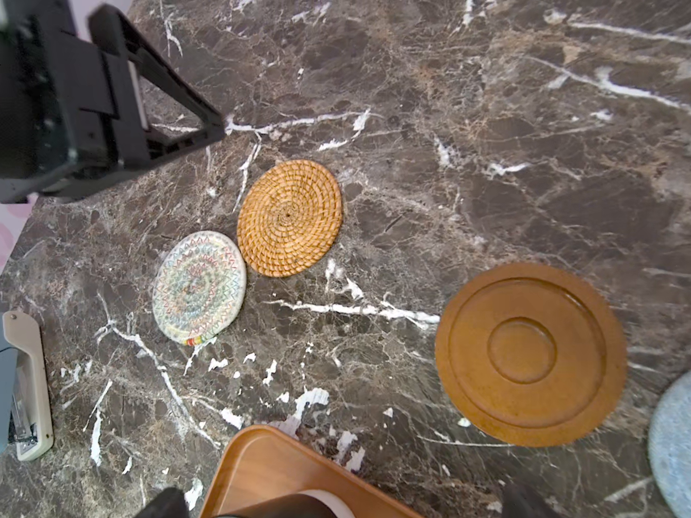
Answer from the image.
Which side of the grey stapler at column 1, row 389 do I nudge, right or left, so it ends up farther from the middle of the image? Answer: right
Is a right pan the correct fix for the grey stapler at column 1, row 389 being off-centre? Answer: no
